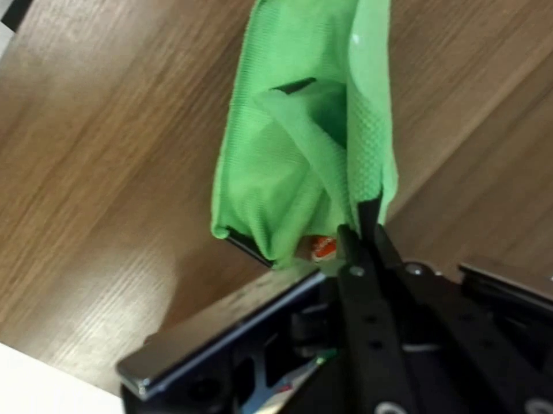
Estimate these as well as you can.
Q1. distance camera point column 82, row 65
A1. It's 28.4 centimeters away.

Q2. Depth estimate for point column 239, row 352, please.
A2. Estimated at 9.6 centimeters.

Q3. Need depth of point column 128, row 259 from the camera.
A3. Roughly 34.7 centimeters.

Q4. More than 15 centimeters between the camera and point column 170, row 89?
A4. yes

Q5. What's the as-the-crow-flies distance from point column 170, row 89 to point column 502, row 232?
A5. Somewhere around 28.5 centimeters.

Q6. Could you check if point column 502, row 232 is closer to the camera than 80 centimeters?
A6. yes

